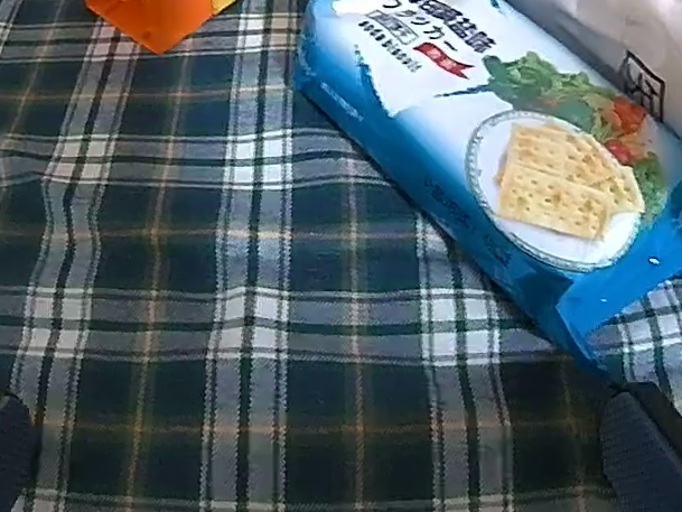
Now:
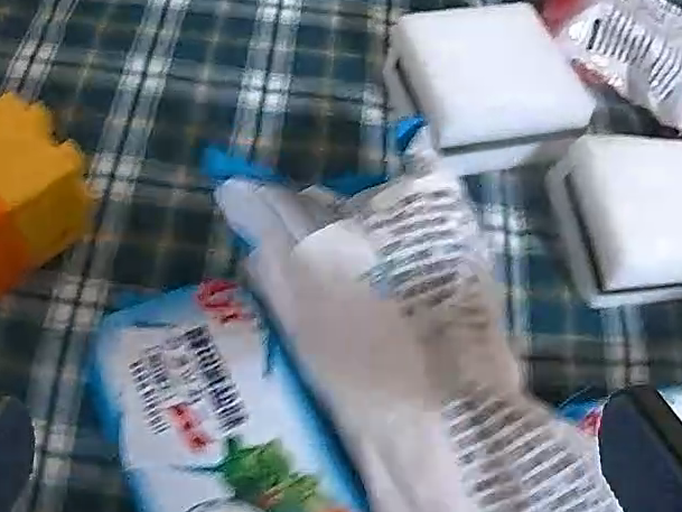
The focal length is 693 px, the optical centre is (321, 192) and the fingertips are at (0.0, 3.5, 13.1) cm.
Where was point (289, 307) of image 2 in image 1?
out of view
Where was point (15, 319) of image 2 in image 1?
[202, 55]
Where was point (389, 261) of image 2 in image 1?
out of view
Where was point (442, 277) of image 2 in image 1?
out of view
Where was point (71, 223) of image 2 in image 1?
out of view
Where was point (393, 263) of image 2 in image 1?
out of view
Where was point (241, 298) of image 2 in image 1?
out of view
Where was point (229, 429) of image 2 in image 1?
[482, 52]
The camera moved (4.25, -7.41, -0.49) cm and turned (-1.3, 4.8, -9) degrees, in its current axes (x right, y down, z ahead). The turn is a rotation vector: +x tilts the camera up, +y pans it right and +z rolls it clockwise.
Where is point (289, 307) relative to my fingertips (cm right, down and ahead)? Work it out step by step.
Match in image 1: out of view, so can't triangulate
Depth ≈ 14.5 cm
Right of the camera = (x - centre x) * depth / focal length = (289 - 321) * 14.5 / 693 = -0.7 cm
Down from the camera = (y - centre y) * depth / focal length = (307 - 192) * 14.5 / 693 = 2.4 cm
From the fingertips = (right, down, depth) - fingertips = (-0.7, 2.4, 14.5) - (0.0, 3.5, 13.1) = (-0.7, -1.1, 1.4) cm
If I closed now, would that point be between the fingertips? no
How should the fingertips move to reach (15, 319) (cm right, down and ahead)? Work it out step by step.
Match in image 1: (202, 55)
Lens distortion: large, but it has little effect on this depth
Without the rotation = (202, 55) rotated by (1.3, -4.8, 9) degrees = (166, 14)
Parallax in y = 14 - 319 = -305 px
Pixels from centre = 14 - 192 = -178 px
Depth = (focal length * move down - pixels from centre * move ahead) / parallax = (693 * (-7.41) - (-178) * (-0.49)) / (-305) = (-5135.13 - 87.22) / (-305) = -5222.35 / (-305) = 17.1 cm
Right of the camera ≈ -8.2 cm
Down from the camera ≈ 3.4 cm
From the fingertips = (right, down, depth) - fingertips = (-8.2, 3.4, 17.1) - (0.0, 3.5, 13.1) = (-8.2, -0.1, 4.0) cm
If I closed now, would that point be between the fingertips? no
